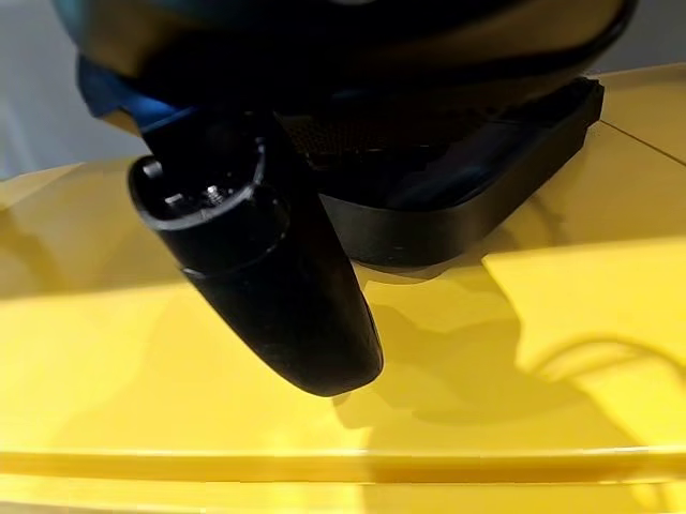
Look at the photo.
the depth at the point at (78, 447)?
5.1 inches
What's the distance from my viewpoint to the point at (664, 323)?
4.9 inches
Calculate the distance from the point at (295, 348) to the point at (583, 465).
3.9 inches
Is the point at (564, 329) or is the point at (295, 348) the farther one from the camera?
The point at (564, 329)
depth of the point at (583, 465) relative to the point at (337, 262), how much more
1.2 inches
What distance separates the point at (664, 323) from the point at (337, 262)?
5.5 inches
What distance separates the point at (668, 453) from the camera?
3.6 inches
